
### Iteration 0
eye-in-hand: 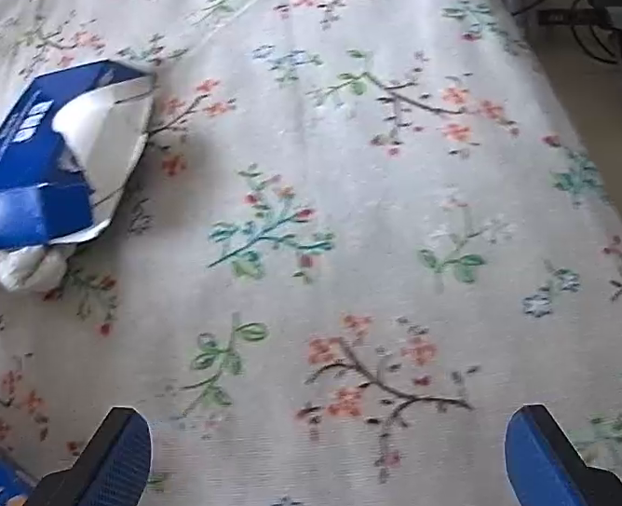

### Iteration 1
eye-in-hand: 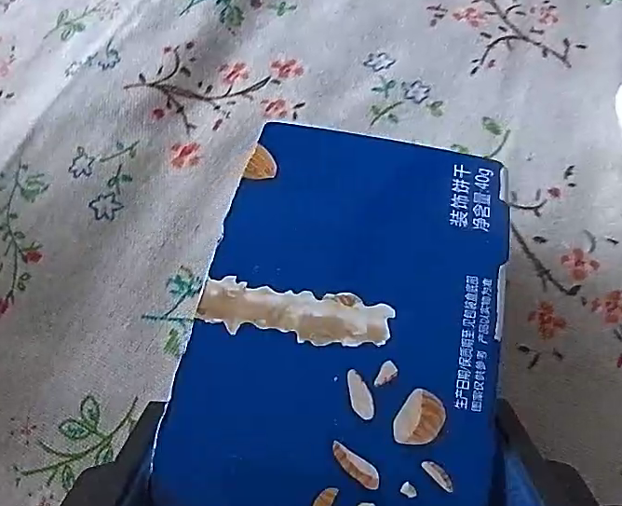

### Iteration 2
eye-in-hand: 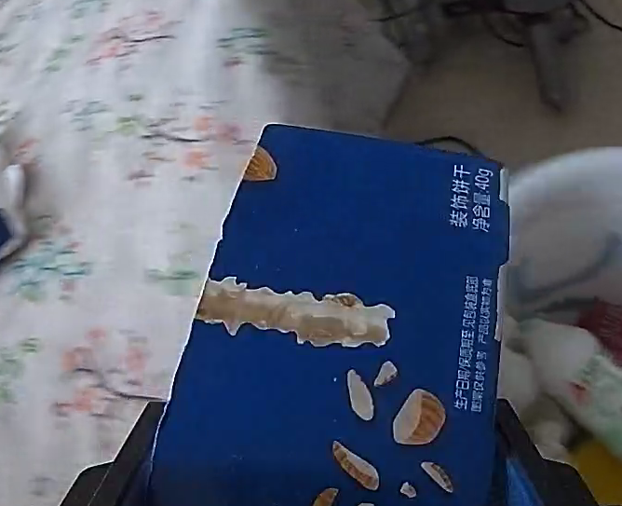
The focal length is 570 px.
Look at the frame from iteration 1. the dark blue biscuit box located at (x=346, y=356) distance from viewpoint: 0.10 m
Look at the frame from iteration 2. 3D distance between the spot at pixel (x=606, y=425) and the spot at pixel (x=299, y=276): 0.21 m
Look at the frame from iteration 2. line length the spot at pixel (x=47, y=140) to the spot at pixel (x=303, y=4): 0.18 m
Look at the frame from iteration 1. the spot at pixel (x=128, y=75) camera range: 0.19 m
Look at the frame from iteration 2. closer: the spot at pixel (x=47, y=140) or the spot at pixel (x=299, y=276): The spot at pixel (x=299, y=276)
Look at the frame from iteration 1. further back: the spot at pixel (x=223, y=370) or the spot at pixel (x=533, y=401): The spot at pixel (x=533, y=401)
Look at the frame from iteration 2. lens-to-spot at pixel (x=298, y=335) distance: 0.10 m
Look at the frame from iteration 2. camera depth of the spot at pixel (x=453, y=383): 0.10 m
